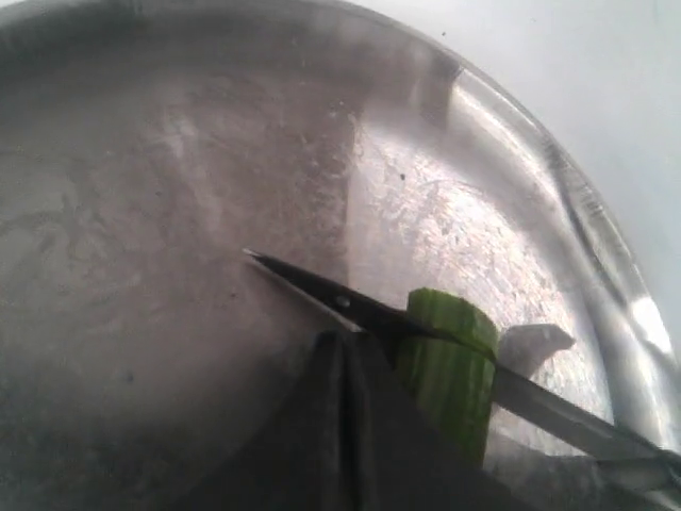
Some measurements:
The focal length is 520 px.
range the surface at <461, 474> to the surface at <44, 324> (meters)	0.076
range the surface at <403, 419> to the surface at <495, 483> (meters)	0.019
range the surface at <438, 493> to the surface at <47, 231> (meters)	0.083
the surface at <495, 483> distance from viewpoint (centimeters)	6.5
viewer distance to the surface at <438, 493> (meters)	0.062
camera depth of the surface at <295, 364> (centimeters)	12.1
